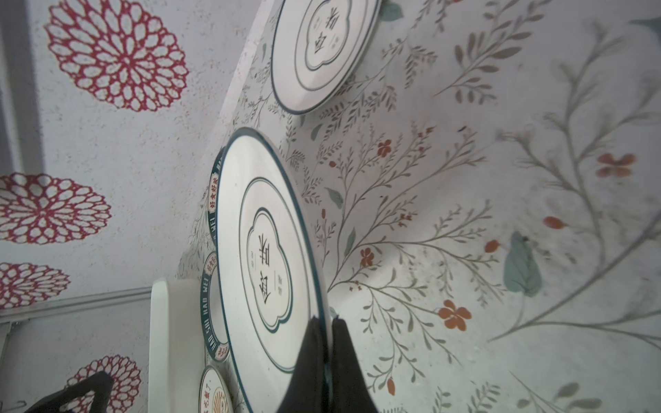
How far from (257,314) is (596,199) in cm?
20.3

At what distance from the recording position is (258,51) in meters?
0.392

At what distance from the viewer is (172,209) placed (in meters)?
0.623

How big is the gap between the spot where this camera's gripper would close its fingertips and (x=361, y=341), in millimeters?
133

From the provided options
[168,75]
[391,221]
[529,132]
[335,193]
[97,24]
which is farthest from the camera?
[168,75]

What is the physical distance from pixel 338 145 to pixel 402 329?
166 millimetres

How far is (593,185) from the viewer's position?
111 millimetres

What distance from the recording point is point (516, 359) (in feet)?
0.421

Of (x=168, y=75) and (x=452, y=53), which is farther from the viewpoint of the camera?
(x=168, y=75)

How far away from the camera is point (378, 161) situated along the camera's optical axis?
20.2cm

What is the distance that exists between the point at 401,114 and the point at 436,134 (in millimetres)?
35

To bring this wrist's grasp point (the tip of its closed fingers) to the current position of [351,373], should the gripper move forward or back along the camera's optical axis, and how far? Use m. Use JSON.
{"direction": "back", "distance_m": 0.029}

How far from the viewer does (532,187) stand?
12.7 centimetres

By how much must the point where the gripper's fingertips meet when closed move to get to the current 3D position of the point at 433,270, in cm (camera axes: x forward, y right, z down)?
(6.9, 7.5, -0.4)

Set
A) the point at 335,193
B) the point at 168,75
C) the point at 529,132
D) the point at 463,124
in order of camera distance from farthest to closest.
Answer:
the point at 168,75 > the point at 335,193 > the point at 463,124 > the point at 529,132

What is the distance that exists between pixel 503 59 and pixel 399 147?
7.9 centimetres

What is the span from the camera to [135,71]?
1.277 feet

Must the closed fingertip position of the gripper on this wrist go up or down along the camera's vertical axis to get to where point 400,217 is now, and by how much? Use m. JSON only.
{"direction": "up", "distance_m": 0.038}

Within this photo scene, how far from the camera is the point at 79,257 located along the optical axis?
1.965 feet

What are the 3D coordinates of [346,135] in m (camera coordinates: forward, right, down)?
(0.232, 0.018, -0.061)

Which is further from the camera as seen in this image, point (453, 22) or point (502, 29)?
point (453, 22)

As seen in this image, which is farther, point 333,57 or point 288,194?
point 333,57

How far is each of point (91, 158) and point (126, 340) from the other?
58.5 centimetres

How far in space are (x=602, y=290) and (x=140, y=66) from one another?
58.3 cm

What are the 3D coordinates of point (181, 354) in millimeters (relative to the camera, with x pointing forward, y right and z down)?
(460, -294, 288)

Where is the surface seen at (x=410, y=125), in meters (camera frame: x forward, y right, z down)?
(0.182, 0.064, -0.055)

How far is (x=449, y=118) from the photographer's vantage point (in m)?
0.161
